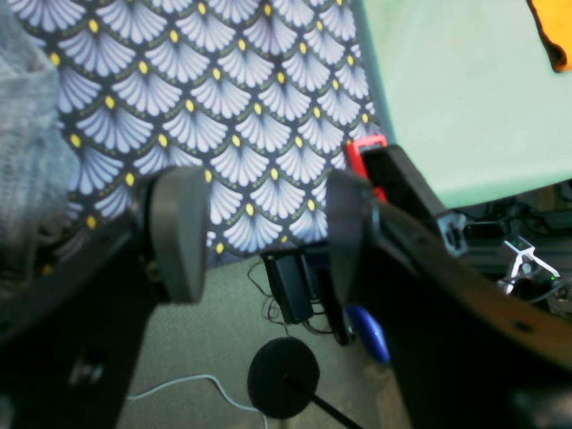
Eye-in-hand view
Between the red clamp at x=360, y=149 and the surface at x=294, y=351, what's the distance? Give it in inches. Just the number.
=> 35.1
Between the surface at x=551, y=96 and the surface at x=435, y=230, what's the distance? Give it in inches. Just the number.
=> 10.9
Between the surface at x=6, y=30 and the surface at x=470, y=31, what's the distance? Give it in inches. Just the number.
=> 13.0
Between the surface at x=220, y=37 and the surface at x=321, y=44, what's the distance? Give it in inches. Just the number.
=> 2.6
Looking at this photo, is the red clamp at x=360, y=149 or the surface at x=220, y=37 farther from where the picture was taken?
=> red clamp at x=360, y=149
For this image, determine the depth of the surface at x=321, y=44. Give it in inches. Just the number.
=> 8.4
